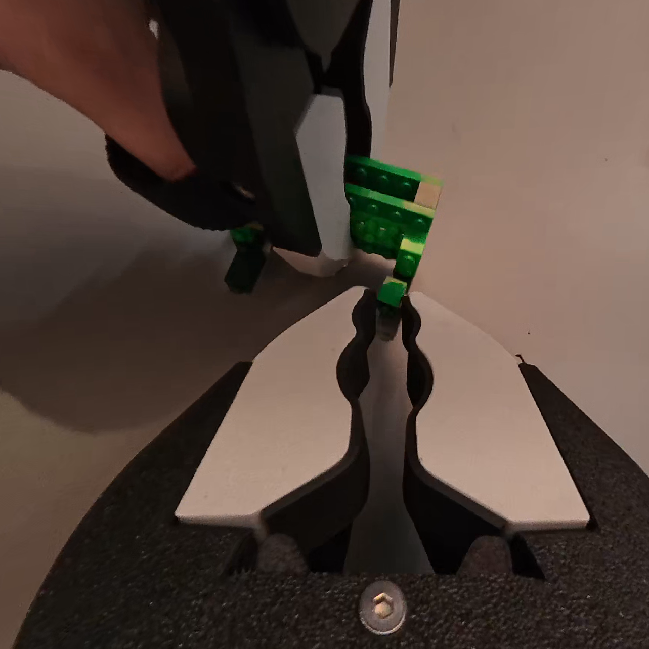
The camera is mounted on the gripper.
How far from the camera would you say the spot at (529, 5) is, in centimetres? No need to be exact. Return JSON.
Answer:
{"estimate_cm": 24}
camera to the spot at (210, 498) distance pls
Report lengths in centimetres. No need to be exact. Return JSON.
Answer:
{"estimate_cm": 7}
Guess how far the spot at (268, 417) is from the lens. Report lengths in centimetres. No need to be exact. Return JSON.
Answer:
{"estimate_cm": 8}
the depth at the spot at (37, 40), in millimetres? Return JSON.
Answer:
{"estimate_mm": 75}
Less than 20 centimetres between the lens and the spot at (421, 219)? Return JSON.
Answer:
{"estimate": true}
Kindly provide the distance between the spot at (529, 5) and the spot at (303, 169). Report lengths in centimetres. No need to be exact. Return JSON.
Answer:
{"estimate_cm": 27}
